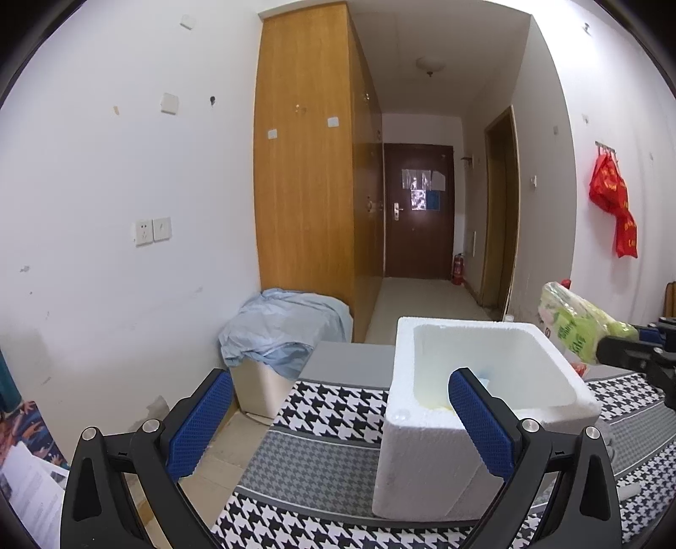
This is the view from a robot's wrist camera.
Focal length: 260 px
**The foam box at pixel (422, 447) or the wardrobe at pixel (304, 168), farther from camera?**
The wardrobe

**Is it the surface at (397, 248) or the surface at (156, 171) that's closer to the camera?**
The surface at (156, 171)

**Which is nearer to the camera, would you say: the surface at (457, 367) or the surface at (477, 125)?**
The surface at (457, 367)

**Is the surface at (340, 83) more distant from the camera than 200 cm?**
No

